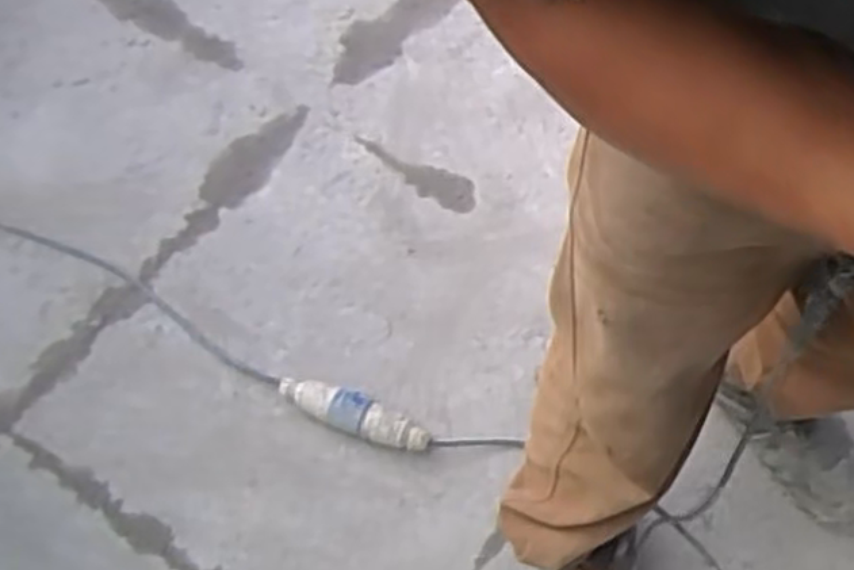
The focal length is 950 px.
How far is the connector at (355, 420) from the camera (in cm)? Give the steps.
Opposite edges: (277, 386), (432, 444)
True size ~ 20.7 cm
Size in pixels = sqrt((432 - 277)**2 + (444 - 386)**2) = 165 px
Depth = focal length * true size / size in pixels = 950 * 20.7 / 165 = 119.2 cm
